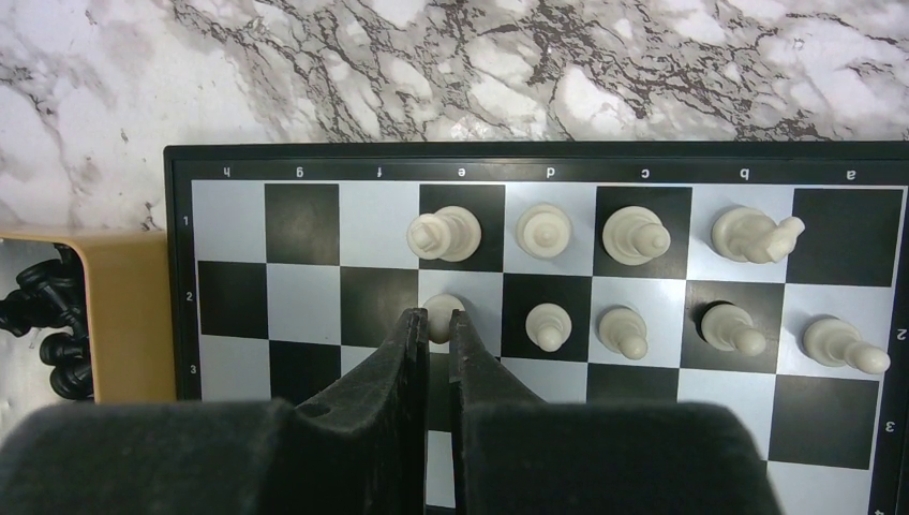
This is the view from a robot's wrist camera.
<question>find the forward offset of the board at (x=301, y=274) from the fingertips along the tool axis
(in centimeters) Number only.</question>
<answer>3.3</answer>
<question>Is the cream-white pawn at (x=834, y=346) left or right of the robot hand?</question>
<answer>right</answer>
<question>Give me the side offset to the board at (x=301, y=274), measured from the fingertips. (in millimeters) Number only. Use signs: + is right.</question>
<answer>-56</answer>
